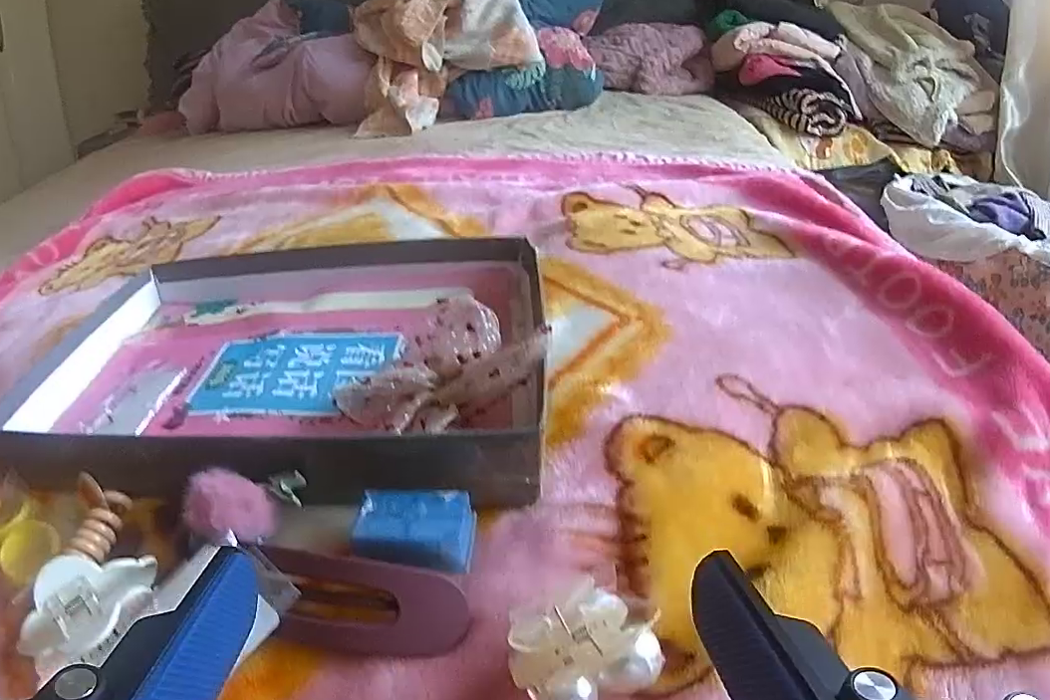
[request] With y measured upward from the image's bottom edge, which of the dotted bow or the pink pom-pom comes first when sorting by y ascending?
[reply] the pink pom-pom
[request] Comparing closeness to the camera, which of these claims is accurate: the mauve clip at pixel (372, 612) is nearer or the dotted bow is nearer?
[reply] the mauve clip is nearer
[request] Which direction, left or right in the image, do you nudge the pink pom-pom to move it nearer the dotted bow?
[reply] right
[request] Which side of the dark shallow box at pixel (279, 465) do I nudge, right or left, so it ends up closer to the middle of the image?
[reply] left
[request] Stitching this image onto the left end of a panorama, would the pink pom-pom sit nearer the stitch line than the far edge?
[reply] no
